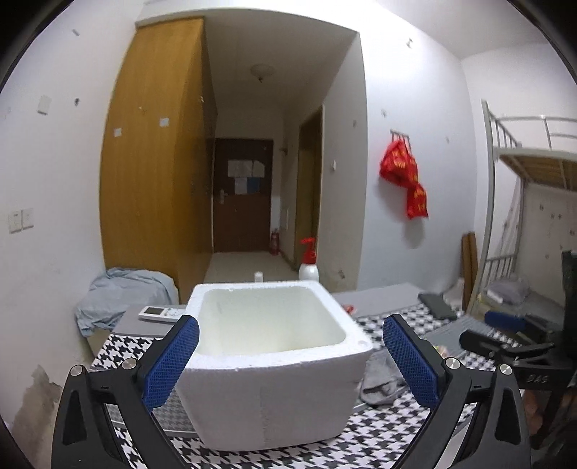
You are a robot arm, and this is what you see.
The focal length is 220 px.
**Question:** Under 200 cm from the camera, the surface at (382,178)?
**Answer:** Yes.

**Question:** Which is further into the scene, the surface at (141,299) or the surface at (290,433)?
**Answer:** The surface at (141,299).

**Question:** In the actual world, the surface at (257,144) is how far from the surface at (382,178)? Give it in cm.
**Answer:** About 287.9 cm.

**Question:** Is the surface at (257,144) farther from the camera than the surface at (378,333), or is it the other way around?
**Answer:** The surface at (257,144).

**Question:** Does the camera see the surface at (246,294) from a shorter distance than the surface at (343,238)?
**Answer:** Yes.

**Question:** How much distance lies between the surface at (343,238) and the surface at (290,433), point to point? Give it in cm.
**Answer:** About 169.3 cm.

